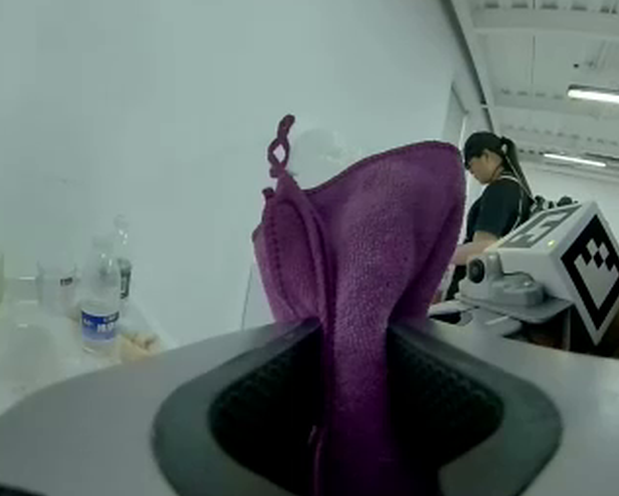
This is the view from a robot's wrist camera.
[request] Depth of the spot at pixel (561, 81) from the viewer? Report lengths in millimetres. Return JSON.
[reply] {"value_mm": 2207}
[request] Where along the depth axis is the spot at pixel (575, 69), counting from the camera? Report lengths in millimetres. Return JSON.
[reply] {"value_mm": 1903}
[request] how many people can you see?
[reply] one
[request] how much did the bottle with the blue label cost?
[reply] can't tell from the photo
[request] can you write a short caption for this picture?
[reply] a gripper holds up a purple cloth in a white room while someone in a dark cap works in the background.
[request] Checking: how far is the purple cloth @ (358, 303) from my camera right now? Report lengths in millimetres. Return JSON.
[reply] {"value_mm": 106}
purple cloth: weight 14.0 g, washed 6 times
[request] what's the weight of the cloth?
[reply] 14.0 g
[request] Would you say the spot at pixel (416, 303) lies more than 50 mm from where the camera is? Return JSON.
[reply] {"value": true}
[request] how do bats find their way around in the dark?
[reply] most bats make high-pitched sounds and listen for the echoes.
